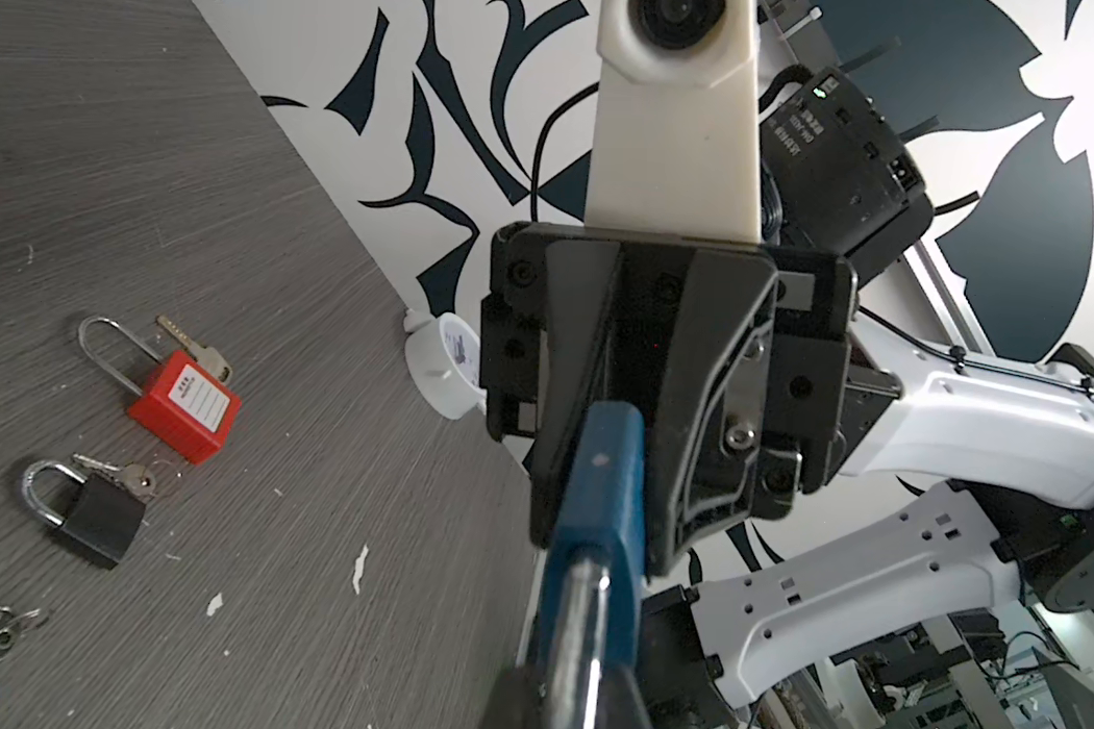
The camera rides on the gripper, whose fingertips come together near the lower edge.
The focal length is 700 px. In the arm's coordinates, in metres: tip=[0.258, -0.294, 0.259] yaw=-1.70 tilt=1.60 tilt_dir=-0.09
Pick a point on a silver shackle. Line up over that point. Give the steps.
Silver shackle: pixel (575, 654)
Where the gripper would land: below the image
Gap right in the image ≈ -0.012 m
Gap up in the image ≈ -0.007 m (measured in the arm's xy plane; from this camera angle, the point appears above the landing spot)
Image right, in the arm's axes = (cos(yaw), sin(yaw)) = (cos(-1.70), sin(-1.70)) = (-0.129, -0.992)
Image up, in the arm's axes = (-sin(yaw), cos(yaw)) = (0.992, -0.129)
Move = gap right × image right + gap up × image up = -0.012 × (-0.129, -0.992) + (-0.007) × (0.992, -0.129) = (-0.005, 0.013) m
Goal = tip + move = (0.258, -0.294) + (-0.005, 0.013) = (0.253, -0.281) m
Length of the move = √((-0.005)² + 0.013²) = 0.014 m
Lined up before moving (within 0.02 m)? 0.014 < 0.02, so yes
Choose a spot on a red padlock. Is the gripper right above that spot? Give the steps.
Red padlock: pixel (184, 404)
Where the gripper would land: below the image
Gap right in the image ≈ -0.033 m
Gap up in the image ≈ 0.254 m
Image right, in the arm's axes = (cos(yaw), sin(yaw)) = (cos(-1.70), sin(-1.70)) = (-0.129, -0.992)
Image up, in the arm's axes = (-sin(yaw), cos(yaw)) = (0.992, -0.129)
Move = gap right × image right + gap up × image up = -0.033 × (-0.129, -0.992) + 0.254 × (0.992, -0.129) = (0.256, 0.000) m
Goal = tip + move = (0.258, -0.294) + (0.256, 0.000) = (0.514, -0.294) m
Length of the move = √(0.256² + 0.000²) = 0.256 m
Lined up (within 0.02 m)? 0.256 ≥ 0.02, so no
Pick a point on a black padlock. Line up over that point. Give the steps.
Black padlock: pixel (96, 508)
Where the gripper would land: below the image
Gap right in the image ≈ -0.031 m
Gap up in the image ≈ 0.185 m
Image right, in the arm's axes = (cos(yaw), sin(yaw)) = (cos(-1.70), sin(-1.70)) = (-0.129, -0.992)
Image up, in the arm's axes = (-sin(yaw), cos(yaw)) = (0.992, -0.129)
Move = gap right × image right + gap up × image up = -0.031 × (-0.129, -0.992) + 0.185 × (0.992, -0.129) = (0.188, 0.007) m
Goal = tip + move = (0.258, -0.294) + (0.188, 0.007) = (0.446, -0.287) m
Length of the move = √(0.188² + 0.007²) = 0.188 m
Lined up before moving (within 0.02 m)? 0.188 ≥ 0.02, so no
